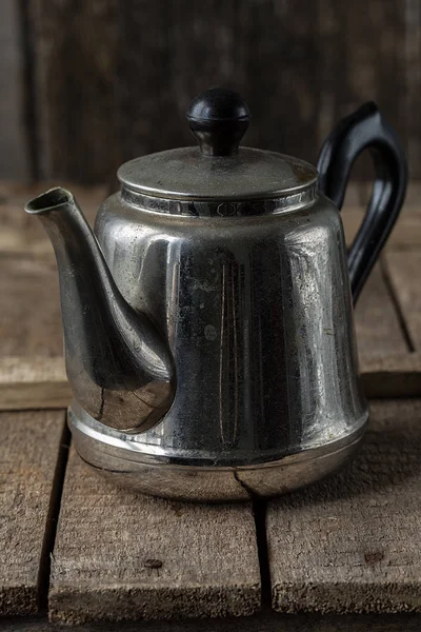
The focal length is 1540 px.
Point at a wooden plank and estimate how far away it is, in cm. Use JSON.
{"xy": [148, 555], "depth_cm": 68.1}
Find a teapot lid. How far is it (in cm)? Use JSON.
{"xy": [219, 161], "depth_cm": 70.0}
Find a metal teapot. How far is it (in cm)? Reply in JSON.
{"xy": [221, 310], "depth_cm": 68.2}
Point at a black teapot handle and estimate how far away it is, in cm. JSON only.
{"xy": [382, 189], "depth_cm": 78.1}
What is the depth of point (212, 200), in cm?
67.7
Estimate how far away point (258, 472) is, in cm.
69.7
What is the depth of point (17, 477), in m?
0.755
